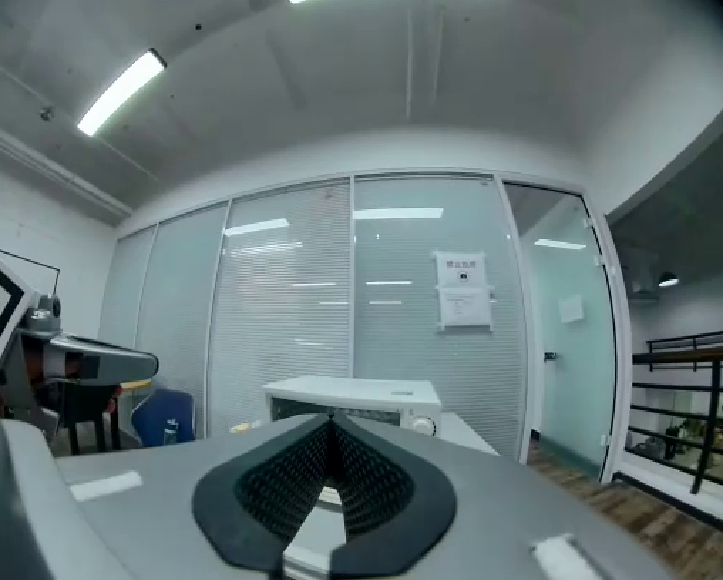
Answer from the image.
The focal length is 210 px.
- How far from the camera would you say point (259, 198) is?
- Around 1.60 m.
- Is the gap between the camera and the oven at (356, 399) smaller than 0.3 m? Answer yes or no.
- No.
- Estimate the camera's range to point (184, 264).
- Around 1.53 m.
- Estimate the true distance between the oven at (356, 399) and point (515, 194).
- Around 1.83 m.
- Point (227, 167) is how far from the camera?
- Around 1.76 m.
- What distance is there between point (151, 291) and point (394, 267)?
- Around 2.22 m.
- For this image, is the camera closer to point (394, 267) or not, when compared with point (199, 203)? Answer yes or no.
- Yes.
